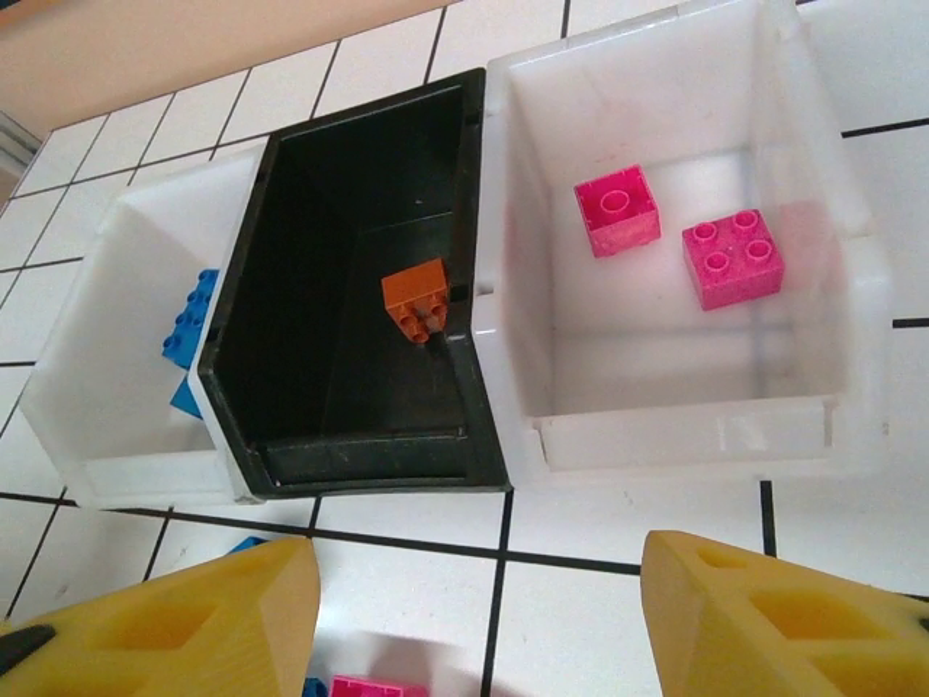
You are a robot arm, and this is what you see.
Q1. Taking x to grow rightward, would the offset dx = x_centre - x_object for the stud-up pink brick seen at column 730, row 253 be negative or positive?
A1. negative

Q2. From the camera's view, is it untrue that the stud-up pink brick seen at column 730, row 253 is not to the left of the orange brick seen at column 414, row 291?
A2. no

